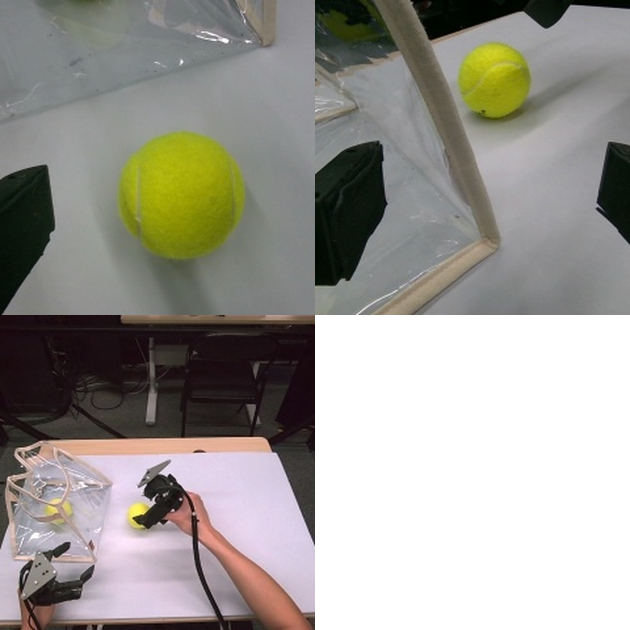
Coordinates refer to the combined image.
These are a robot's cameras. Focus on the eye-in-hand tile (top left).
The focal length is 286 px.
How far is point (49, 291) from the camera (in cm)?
16.3
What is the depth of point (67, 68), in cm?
22.5
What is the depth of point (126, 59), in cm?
23.0
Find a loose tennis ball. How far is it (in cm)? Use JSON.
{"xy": [181, 194], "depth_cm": 12.3}
